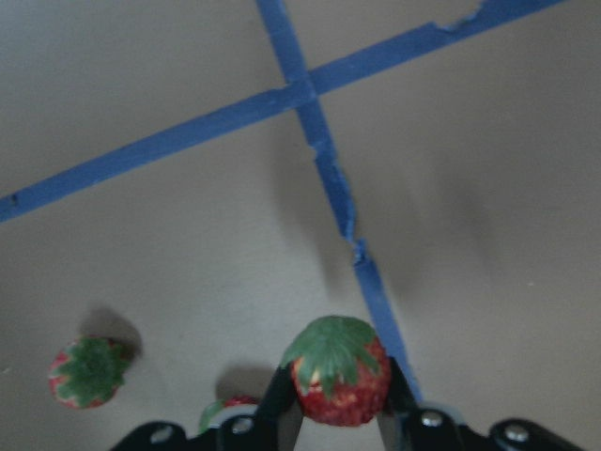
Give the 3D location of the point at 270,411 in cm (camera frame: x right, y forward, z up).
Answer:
(-0.8, 11.9, -5.0)

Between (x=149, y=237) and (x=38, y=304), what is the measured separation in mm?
69

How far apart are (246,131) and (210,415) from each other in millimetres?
129

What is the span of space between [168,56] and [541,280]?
17.4 cm

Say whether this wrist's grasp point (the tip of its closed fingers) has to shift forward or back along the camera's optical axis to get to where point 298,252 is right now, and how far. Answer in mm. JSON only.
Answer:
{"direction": "forward", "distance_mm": 25}

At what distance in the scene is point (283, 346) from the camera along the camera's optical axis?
0.646ft

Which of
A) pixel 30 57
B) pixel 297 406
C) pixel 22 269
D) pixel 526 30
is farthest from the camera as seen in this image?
pixel 22 269

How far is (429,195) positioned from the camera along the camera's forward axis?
174 millimetres

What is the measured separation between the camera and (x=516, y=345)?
18.5 cm

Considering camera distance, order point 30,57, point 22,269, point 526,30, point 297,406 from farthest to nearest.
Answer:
1. point 22,269
2. point 30,57
3. point 526,30
4. point 297,406

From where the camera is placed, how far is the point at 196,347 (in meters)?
0.202

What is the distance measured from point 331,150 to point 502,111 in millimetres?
65

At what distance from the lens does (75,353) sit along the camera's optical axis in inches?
7.35

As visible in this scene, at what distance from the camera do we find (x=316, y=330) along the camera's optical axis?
0.142m

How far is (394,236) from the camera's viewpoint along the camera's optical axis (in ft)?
0.587

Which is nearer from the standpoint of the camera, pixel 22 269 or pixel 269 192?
pixel 269 192

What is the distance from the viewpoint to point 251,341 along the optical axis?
0.649 ft

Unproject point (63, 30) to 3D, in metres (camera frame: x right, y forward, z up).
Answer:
(-0.095, 0.173, 0.079)

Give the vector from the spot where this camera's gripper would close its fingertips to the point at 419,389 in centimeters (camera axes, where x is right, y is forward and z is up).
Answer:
(4.0, 3.5, -1.5)

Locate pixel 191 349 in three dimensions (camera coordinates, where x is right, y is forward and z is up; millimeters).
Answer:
(-51, 203, -57)

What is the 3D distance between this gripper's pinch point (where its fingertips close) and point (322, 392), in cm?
3.3

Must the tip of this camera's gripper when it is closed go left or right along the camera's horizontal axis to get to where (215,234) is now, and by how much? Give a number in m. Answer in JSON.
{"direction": "left", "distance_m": 0.049}

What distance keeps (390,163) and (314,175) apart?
0.100 feet

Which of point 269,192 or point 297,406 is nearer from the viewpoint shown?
point 297,406

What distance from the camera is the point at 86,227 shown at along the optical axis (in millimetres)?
193

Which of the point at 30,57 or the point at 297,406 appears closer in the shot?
the point at 297,406

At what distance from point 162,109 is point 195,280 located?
7.4 cm
